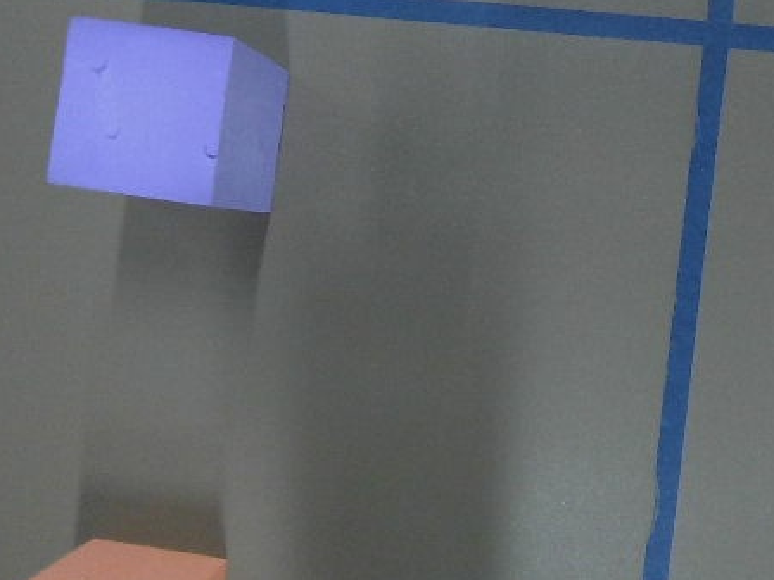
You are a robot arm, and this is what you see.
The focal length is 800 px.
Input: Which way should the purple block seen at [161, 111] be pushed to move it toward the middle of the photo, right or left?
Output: Right.
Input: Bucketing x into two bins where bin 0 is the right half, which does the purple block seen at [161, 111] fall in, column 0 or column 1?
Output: Column 1.
